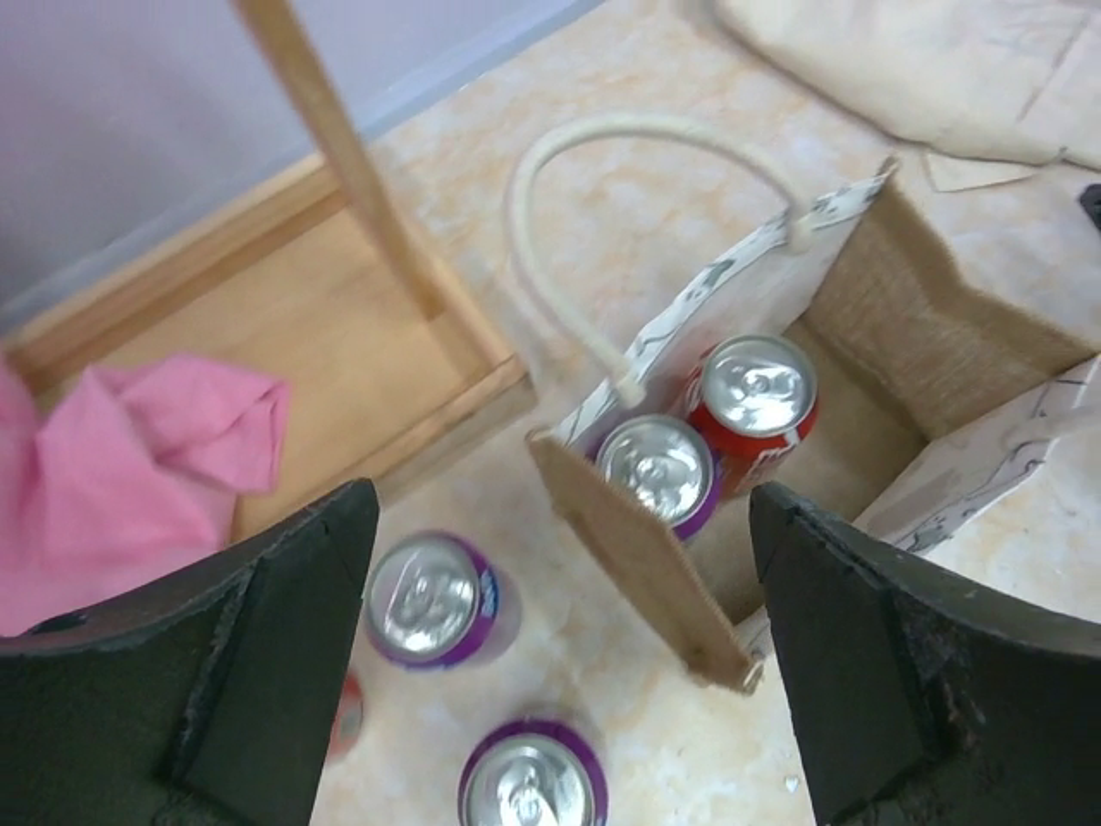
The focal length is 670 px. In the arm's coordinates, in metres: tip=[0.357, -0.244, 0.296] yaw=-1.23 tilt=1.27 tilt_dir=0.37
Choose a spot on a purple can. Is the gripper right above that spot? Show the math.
Purple can: pixel (654, 470)
Going straight down, the gripper lands at: (616, 625)
Gap right in the image ≈ 0.025 m
Gap up in the image ≈ 0.058 m
Image right, in the arm's axes = (cos(yaw), sin(yaw)) = (cos(-1.23), sin(-1.23)) = (0.334, -0.942)
Image up, in the arm's axes = (-sin(yaw), cos(yaw)) = (0.942, 0.334)
Move = gap right × image right + gap up × image up = 0.025 × (0.334, -0.942) + 0.058 × (0.942, 0.334) = (0.063, -0.004) m
Goal = tip + move = (0.357, -0.244) + (0.063, -0.004) = (0.420, -0.248) m
Distance to move = √(0.063² + (-0.004)²) = 0.063 m
Lined up (within 0.02 m)? 0.063 ≥ 0.02, so no
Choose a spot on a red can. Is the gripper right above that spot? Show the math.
Red can: pixel (752, 388)
Going straight down, the gripper lands at: (616, 625)
Gap right in the image ≈ 0.074 m
Gap up in the image ≈ 0.097 m
Image right, in the arm's axes = (cos(yaw), sin(yaw)) = (cos(-1.23), sin(-1.23)) = (0.334, -0.942)
Image up, in the arm's axes = (-sin(yaw), cos(yaw)) = (0.942, 0.334)
Move = gap right × image right + gap up × image up = 0.074 × (0.334, -0.942) + 0.097 × (0.942, 0.334) = (0.116, -0.037) m
Goal = tip + move = (0.357, -0.244) + (0.116, -0.037) = (0.473, -0.281) m
Distance to move = √(0.116² + (-0.037)²) = 0.122 m
Lined up (within 0.02 m)? 0.122 ≥ 0.02, so no
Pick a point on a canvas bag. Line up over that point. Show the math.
Canvas bag: pixel (895, 310)
Going straight down, the gripper lands at: (616, 625)
Gap right in the image ≈ 0.154 m
Gap up in the image ≈ 0.145 m
Image right, in the arm's axes = (cos(yaw), sin(yaw)) = (cos(-1.23), sin(-1.23)) = (0.334, -0.942)
Image up, in the arm's axes = (-sin(yaw), cos(yaw)) = (0.942, 0.334)
Move = gap right × image right + gap up × image up = 0.154 × (0.334, -0.942) + 0.145 × (0.942, 0.334) = (0.188, -0.097) m
Goal = tip + move = (0.357, -0.244) + (0.188, -0.097) = (0.545, -0.341) m
Distance to move = √(0.188² + (-0.097)²) = 0.212 m
Lined up already (within 0.02 m)? 0.212 ≥ 0.02, so no
